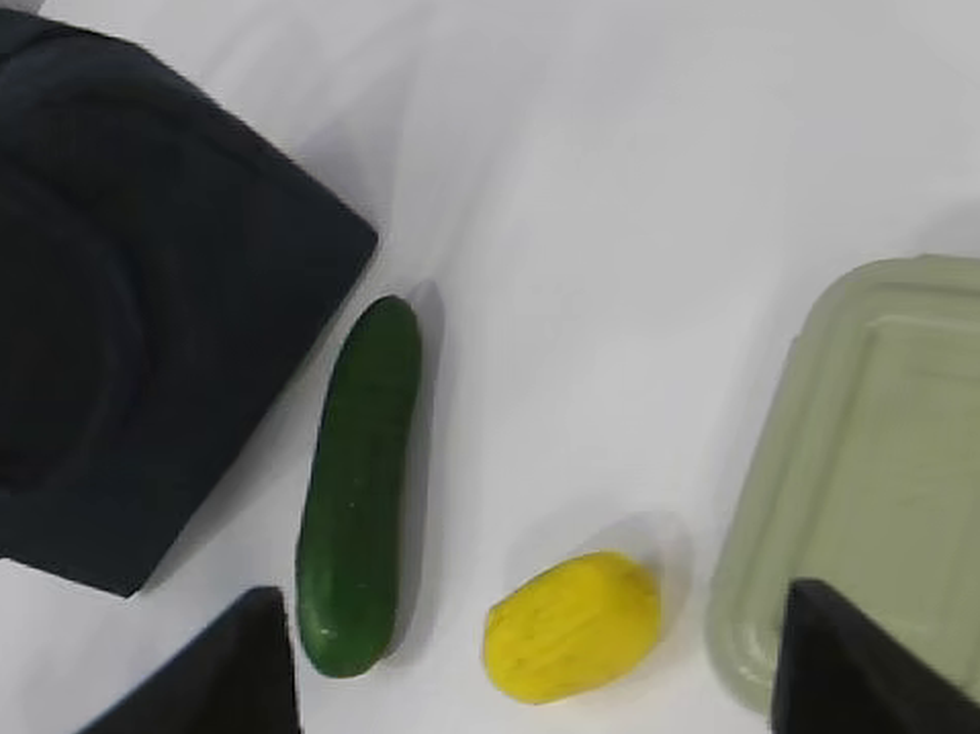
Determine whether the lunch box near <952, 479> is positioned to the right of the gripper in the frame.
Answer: yep
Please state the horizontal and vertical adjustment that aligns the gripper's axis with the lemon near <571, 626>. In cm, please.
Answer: 1.8 cm right, 12.7 cm down
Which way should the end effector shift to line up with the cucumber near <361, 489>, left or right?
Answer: left
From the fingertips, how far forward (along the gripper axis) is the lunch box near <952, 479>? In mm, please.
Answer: 135 mm
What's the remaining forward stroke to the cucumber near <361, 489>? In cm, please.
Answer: 28.7 cm
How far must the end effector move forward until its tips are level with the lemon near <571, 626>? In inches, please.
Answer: 7.3 in
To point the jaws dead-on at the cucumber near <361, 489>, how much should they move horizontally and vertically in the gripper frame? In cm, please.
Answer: 6.7 cm left, 12.5 cm down
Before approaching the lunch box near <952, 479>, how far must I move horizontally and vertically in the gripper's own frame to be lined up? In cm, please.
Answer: 11.4 cm right, 4.6 cm down
